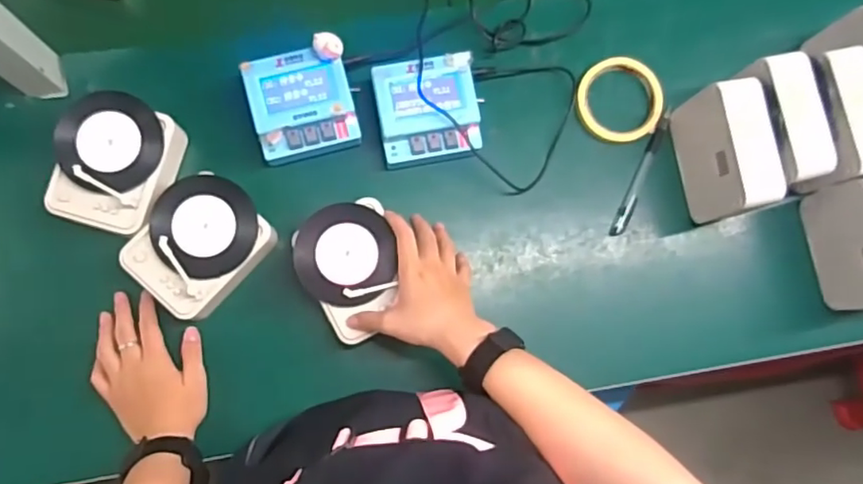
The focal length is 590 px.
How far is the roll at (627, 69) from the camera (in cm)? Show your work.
Opposite edges: (574, 101), (665, 101)
Physical size across the view ≈ 10.0 cm
Apparent size = 665 - 574 = 91 px
Depth = focal length · physical size / apparent size = 590 · 10.0 / 91 = 64.8 cm
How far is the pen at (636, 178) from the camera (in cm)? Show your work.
Opposite edges: (667, 116), (614, 237)
Physical size across the view ≈ 14.4 cm
Apparent size = √((667 - 614)² + (237 - 116)²) = 132 px
Depth = focal length · physical size / apparent size = 590 · 14.4 / 132 = 64.4 cm
